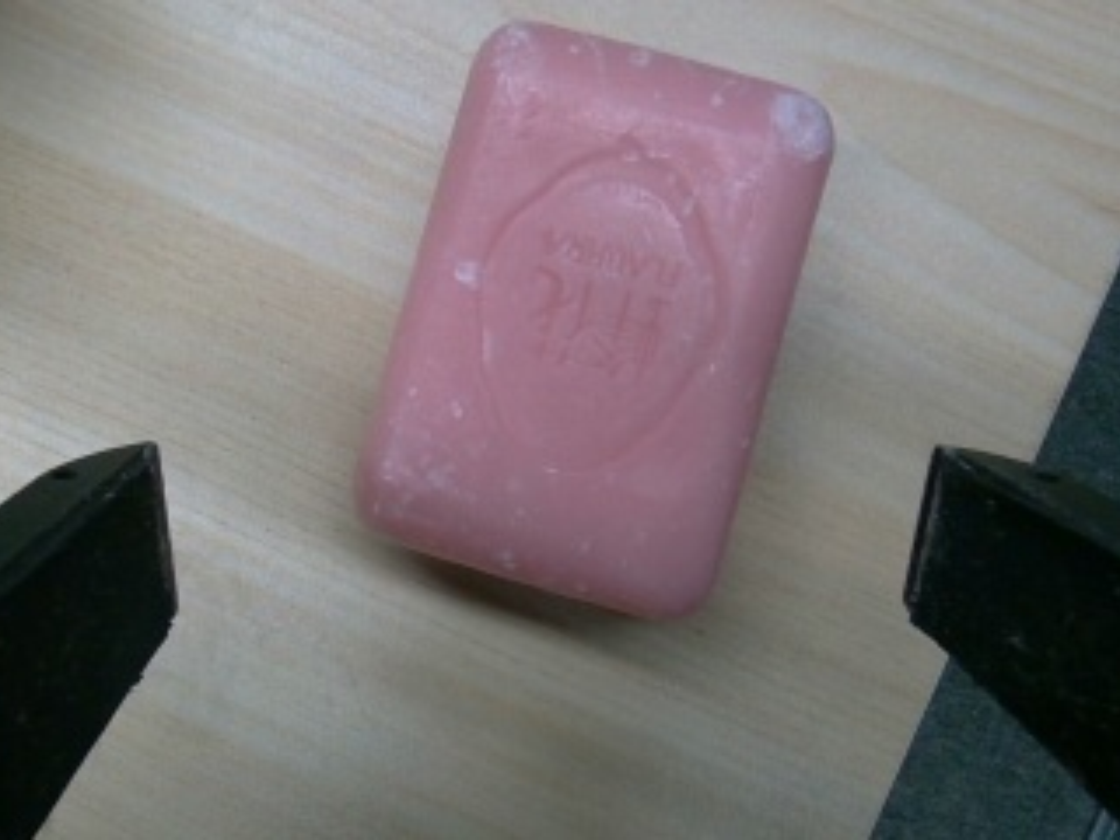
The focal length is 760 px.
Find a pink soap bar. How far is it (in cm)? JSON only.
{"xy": [617, 225], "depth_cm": 10.2}
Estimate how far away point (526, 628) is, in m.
0.132
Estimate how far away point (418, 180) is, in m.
0.134
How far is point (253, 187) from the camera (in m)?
0.135
